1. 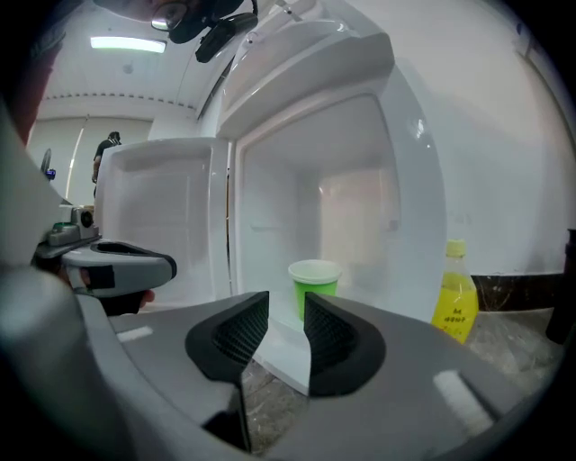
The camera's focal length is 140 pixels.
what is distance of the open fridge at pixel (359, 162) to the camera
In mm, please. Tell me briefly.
Around 228mm.
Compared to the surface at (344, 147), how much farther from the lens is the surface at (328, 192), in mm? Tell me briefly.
Looks like 86mm.
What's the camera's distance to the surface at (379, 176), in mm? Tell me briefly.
It's about 213mm away.
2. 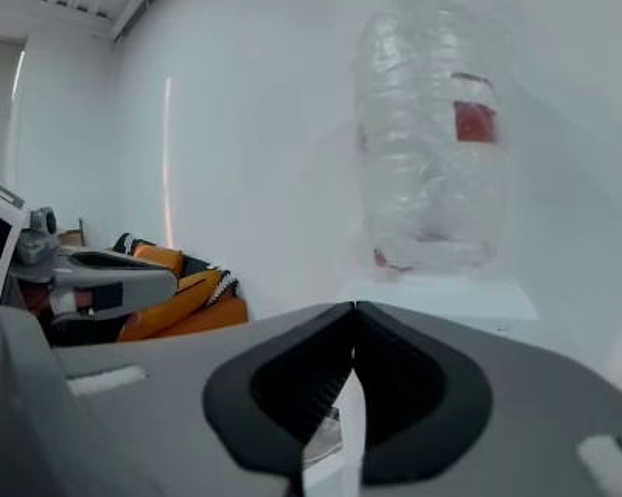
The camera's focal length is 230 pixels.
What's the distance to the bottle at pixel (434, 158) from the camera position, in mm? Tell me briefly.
Around 288mm.
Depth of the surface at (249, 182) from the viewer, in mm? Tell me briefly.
I'd estimate 925mm.
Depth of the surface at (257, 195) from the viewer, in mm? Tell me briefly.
It's about 916mm away.
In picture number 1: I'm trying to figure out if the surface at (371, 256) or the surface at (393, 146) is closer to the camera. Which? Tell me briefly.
The surface at (393, 146) is closer.
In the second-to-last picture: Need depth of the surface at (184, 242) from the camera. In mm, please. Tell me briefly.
Maybe 237mm.
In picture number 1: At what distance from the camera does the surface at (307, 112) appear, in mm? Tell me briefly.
It's 139mm away.
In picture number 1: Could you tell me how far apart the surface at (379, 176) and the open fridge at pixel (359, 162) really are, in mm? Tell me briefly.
Somewhere around 46mm.
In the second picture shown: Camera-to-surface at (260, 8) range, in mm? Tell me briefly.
About 690mm from the camera.
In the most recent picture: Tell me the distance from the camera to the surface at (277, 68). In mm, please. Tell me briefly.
Maybe 720mm.
